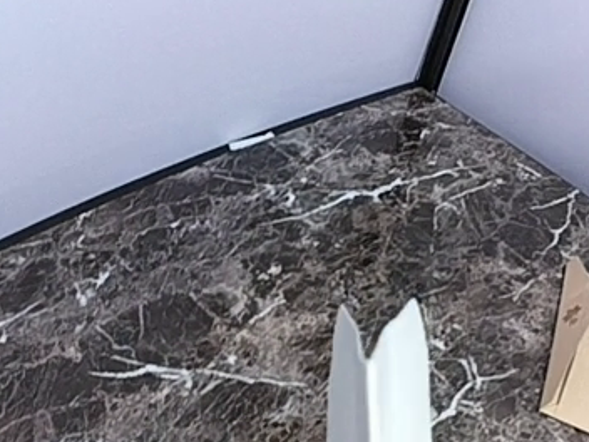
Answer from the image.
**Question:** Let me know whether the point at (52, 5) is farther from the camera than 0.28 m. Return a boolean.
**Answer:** true

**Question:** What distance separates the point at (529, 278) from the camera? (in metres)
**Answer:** That's 0.58 m.

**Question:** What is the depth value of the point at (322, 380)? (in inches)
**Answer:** About 18 in from the camera.

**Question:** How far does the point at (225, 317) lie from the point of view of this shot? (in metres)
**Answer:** Its depth is about 0.48 m.

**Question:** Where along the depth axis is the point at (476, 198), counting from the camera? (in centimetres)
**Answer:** Somewhere near 67 cm.

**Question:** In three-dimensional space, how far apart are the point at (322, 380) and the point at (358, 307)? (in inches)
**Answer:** It's about 4 in.

